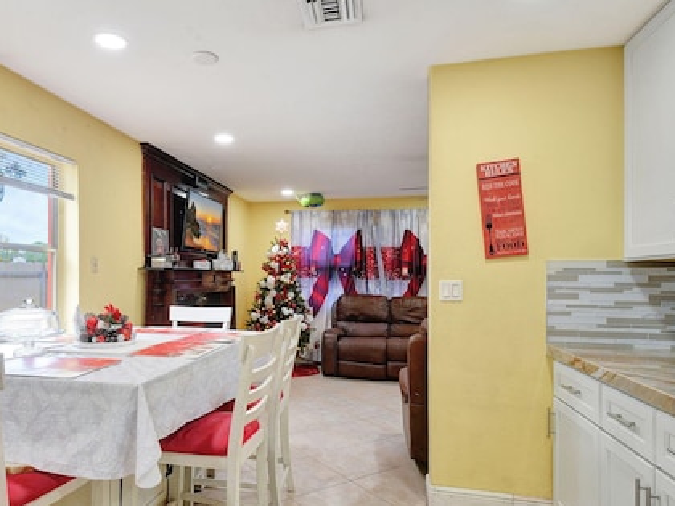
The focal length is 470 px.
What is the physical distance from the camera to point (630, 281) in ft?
8.44

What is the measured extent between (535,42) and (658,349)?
160 centimetres

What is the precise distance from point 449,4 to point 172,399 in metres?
1.97

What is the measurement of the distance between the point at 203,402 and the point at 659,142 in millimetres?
2255

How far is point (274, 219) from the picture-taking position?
279 inches

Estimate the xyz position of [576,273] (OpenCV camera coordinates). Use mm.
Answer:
(1179, 109, 2581)

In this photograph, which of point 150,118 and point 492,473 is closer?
point 492,473

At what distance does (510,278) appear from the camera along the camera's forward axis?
2.62 meters

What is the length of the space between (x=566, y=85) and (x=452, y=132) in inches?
22.8

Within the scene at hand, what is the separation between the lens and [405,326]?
20.2ft

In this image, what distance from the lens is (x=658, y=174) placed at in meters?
2.29

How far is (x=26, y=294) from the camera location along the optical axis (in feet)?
8.93

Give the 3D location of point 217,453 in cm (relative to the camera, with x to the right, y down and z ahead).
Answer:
(-47, 78, 176)

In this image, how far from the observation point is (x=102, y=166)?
11.1ft

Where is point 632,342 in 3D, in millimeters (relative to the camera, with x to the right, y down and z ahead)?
(1430, 449, 2561)

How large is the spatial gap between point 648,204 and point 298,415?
3.07 m

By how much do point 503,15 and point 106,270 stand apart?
300 cm

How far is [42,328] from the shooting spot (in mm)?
2128

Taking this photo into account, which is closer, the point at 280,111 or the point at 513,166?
the point at 513,166

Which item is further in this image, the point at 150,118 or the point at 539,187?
the point at 150,118

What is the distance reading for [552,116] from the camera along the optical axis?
2.62 meters
